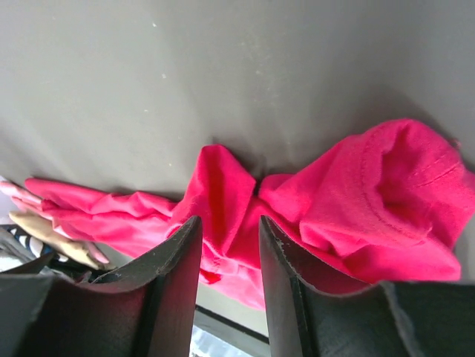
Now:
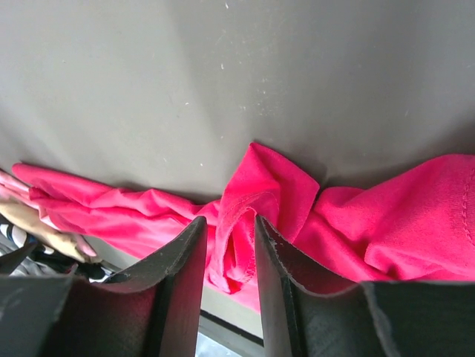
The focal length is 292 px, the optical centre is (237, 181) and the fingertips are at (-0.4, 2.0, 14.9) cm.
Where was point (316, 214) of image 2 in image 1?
[260, 200]
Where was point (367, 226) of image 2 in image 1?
[299, 207]
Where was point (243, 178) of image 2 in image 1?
[197, 178]
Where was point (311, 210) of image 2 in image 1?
[253, 198]
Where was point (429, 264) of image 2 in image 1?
[357, 239]
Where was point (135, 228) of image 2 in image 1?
[130, 230]
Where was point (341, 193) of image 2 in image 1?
[276, 179]
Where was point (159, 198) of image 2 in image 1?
[144, 200]
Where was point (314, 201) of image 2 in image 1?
[254, 190]
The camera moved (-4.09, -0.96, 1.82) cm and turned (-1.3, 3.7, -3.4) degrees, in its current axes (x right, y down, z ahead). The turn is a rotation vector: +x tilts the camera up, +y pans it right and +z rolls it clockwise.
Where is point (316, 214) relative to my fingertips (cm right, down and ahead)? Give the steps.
Match in image 1: (260, 200)
Lens distortion: small
Without the rotation = (260, 200) rotated by (1.3, -3.7, 3.4) degrees = (240, 194)
Parallax in x = 240 - 316 = -76 px
Pixels from centre = 240 - 237 = 3 px
Depth = (focal length · move right - pixels from centre · move ahead) / parallax = (292 · (-4.09) - 3 · 1.82) / (-76) = (-1194.28 - 5.46) / (-76) = -1199.74 / (-76) = 15.8 cm
Right of the camera = (x - centre x) · depth / focal length = (316 - 237) · 15.8 / 292 = 4.3 cm
Down from the camera = (y - centre y) · depth / focal length = (214 - 181) · 15.8 / 292 = 1.8 cm
From the fingertips = (right, down, depth) - fingertips = (4.3, 1.8, 15.8) - (-0.4, 2.0, 14.9) = (4.7, -0.2, 0.9) cm
Between the fingers? maybe
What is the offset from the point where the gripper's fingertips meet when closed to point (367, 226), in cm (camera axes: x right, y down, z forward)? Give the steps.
Match in image 1: (299, 207)
Lens distortion: small
Without the rotation = (299, 207) rotated by (1.3, -3.7, 3.4) degrees = (278, 203)
Parallax in x = 278 - 367 = -89 px
Pixels from centre = 278 - 237 = 41 px
Depth = (focal length · move right - pixels from centre · move ahead) / parallax = (292 · (-4.09) - 41 · 1.82) / (-89) = (-1194.28 - 74.62) / (-89) = -1268.9 / (-89) = 14.3 cm
Right of the camera = (x - centre x) · depth / focal length = (367 - 237) · 14.3 / 292 = 6.4 cm
Down from the camera = (y - centre y) · depth / focal length = (226 - 181) · 14.3 / 292 = 2.2 cm
From the fingertips = (right, down, depth) - fingertips = (6.4, 2.2, 14.3) - (-0.4, 2.0, 14.9) = (6.8, 0.2, -0.6) cm
Between the fingers? no
